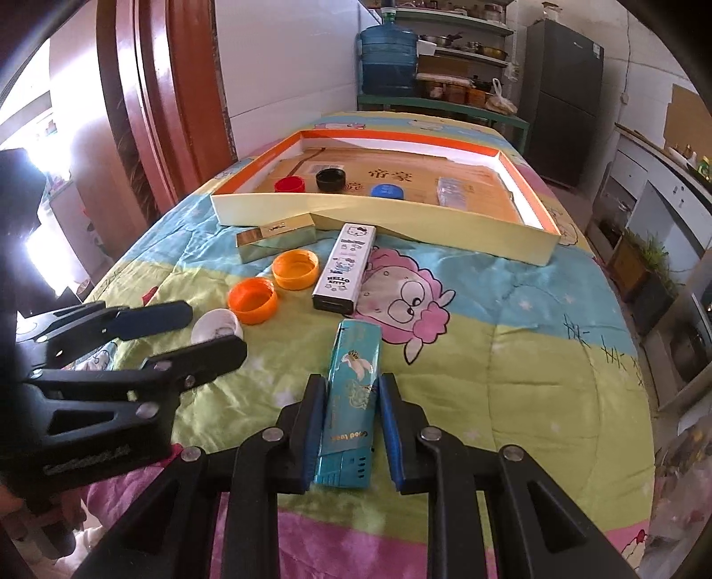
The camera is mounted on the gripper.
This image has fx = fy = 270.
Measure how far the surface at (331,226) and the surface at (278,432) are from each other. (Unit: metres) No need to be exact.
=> About 0.17 metres apart.
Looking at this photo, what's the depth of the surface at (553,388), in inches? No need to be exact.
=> Somewhere near 5 inches.
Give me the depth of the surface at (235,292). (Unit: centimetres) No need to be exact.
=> 16 centimetres from the camera.
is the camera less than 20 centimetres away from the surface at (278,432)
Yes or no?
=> yes
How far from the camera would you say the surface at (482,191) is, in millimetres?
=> Estimated at 261 millimetres.
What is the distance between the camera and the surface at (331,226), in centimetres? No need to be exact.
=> 21 centimetres from the camera.
